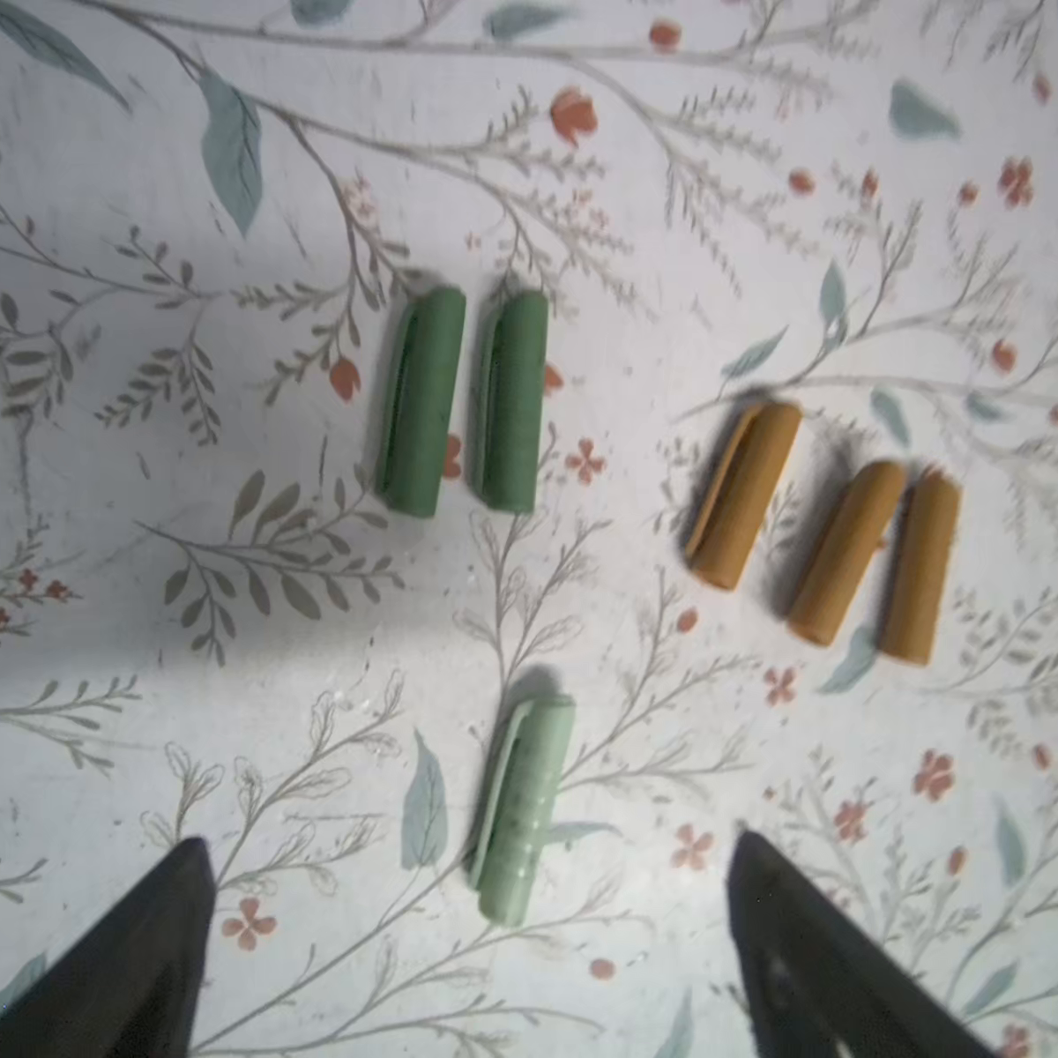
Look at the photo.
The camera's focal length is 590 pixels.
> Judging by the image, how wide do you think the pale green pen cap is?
20mm.
